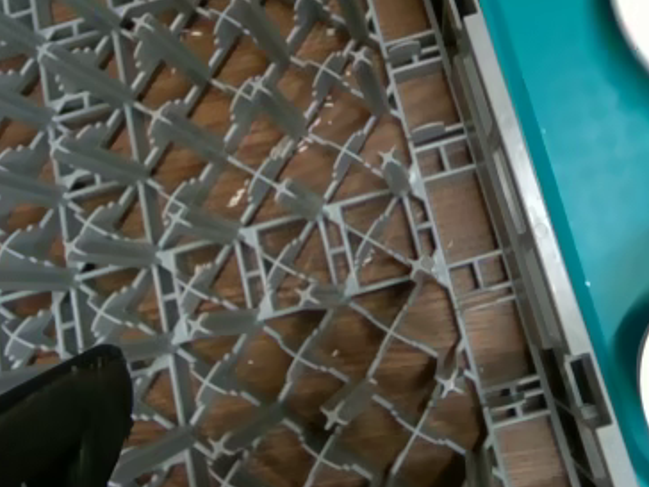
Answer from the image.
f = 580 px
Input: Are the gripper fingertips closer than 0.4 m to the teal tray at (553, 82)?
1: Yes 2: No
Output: 1
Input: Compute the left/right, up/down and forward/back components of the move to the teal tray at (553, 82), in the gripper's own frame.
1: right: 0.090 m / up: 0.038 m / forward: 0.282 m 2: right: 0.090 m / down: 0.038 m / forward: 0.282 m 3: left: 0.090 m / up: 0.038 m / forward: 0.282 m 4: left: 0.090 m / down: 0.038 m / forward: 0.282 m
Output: 2
